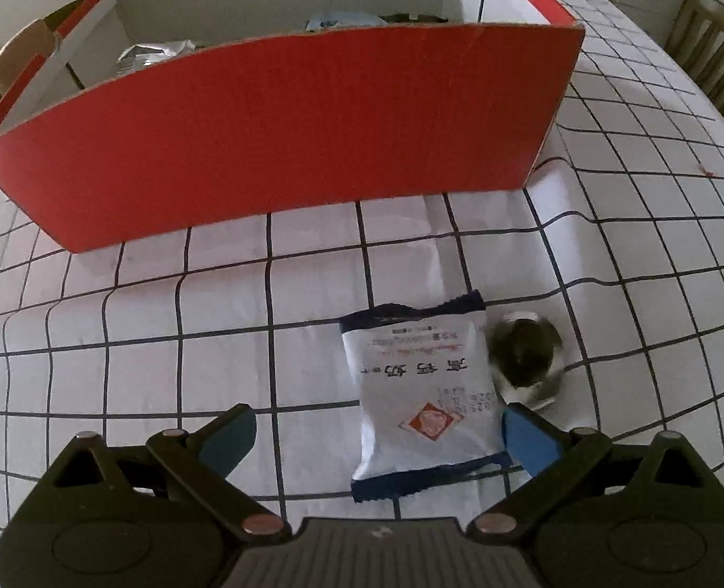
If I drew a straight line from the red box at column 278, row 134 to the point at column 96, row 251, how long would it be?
14.8 centimetres
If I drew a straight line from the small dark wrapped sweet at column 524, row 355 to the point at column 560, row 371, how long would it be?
2.0 centimetres
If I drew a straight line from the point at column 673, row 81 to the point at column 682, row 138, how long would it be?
11.1 centimetres
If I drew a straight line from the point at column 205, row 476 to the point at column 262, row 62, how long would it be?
12.3 centimetres
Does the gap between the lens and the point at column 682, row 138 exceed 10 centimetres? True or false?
True
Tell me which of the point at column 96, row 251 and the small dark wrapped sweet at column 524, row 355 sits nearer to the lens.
The small dark wrapped sweet at column 524, row 355
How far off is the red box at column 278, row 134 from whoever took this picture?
15.1 centimetres
